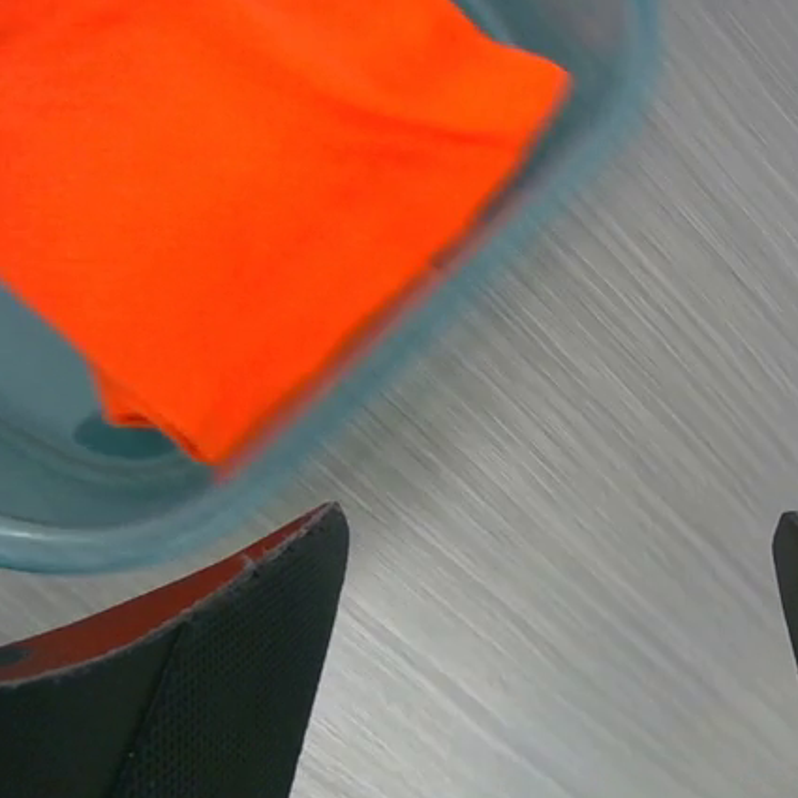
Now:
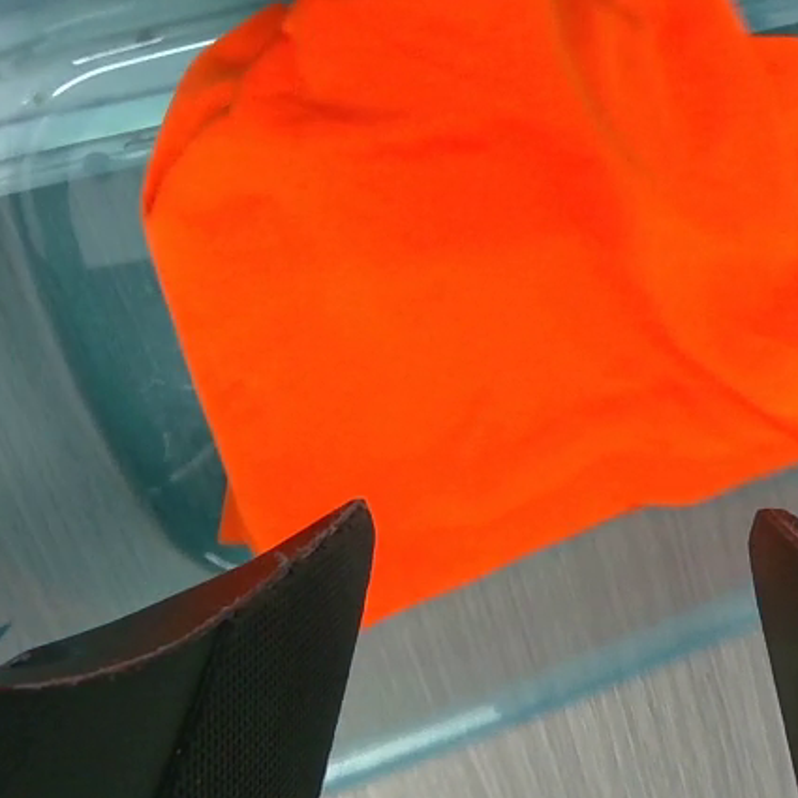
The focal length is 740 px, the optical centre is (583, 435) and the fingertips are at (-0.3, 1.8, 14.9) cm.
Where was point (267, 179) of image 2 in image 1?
out of view
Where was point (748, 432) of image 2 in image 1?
[449, 156]
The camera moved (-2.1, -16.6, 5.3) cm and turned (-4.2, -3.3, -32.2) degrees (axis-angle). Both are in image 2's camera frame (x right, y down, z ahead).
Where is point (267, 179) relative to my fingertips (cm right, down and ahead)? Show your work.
Match in image 1: out of view, so can't triangulate
Depth by eye ≈ 21.5 cm
Right of the camera = (x − centre x) × depth ÷ focal length = (267 − 583) × 21.5 ÷ 740 = -9.2 cm
Down from the camera = (y − centre y) × depth ÷ focal length = (179 − 435) × 21.5 ÷ 740 = -7.4 cm
Offset = (right, down, depth) − fingertips = (-9.2, -7.4, 21.5) − (-0.3, 1.8, 14.9) = (-8.9, -9.2, 6.6) cm
Would closing now pinch that exact spot? no
